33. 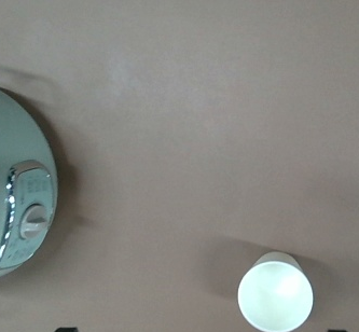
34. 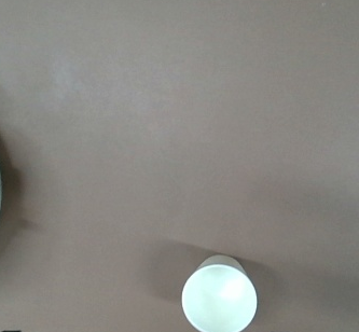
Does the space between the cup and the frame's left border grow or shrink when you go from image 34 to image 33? grow
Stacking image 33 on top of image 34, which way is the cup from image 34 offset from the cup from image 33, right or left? left
